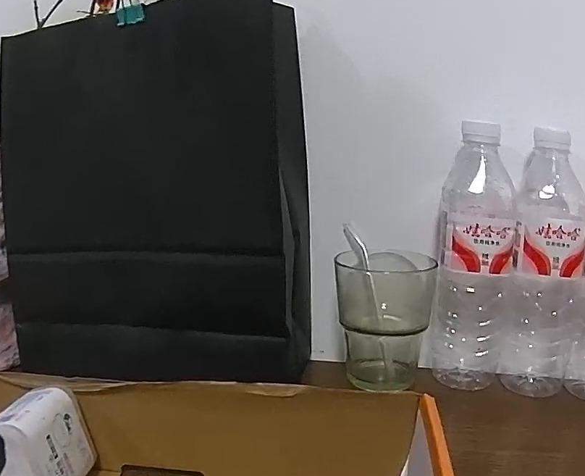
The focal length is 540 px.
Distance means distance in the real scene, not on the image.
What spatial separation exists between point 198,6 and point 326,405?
11.42 inches

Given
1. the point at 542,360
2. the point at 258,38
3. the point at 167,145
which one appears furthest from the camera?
the point at 542,360

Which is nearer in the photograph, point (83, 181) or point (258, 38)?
point (258, 38)

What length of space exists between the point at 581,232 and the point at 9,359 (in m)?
0.55

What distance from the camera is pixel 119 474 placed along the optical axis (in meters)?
0.32

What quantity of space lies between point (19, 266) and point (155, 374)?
0.16m

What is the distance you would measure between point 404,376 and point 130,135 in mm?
292

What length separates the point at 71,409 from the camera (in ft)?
0.99

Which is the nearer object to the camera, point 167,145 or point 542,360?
point 167,145

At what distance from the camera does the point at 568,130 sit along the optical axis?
1.402 ft

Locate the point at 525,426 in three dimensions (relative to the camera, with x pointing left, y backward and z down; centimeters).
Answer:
(-18.6, -37.6, 13.7)

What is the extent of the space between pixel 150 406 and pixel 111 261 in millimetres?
148

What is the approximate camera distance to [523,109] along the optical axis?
0.43m

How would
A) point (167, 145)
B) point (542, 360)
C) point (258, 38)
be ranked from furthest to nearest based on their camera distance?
point (542, 360) → point (167, 145) → point (258, 38)

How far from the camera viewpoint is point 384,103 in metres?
0.46

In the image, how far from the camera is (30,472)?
0.793 feet

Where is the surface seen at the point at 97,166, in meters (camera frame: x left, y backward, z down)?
(0.150, -0.405, -0.062)

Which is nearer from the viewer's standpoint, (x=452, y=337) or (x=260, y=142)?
(x=260, y=142)

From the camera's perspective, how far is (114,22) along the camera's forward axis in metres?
0.39

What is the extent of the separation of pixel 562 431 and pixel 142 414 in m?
0.32

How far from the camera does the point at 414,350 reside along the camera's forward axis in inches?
17.00

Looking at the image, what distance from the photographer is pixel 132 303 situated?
416 mm

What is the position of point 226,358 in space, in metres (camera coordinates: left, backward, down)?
(0.051, -0.404, 0.092)
